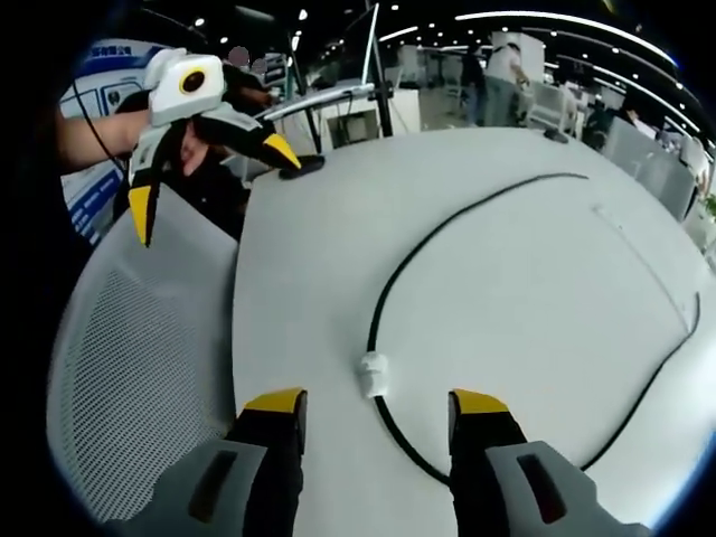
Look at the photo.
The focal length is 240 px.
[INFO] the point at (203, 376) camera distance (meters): 0.18
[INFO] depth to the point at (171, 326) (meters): 0.18
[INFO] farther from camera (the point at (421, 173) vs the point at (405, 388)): point at (421, 173)
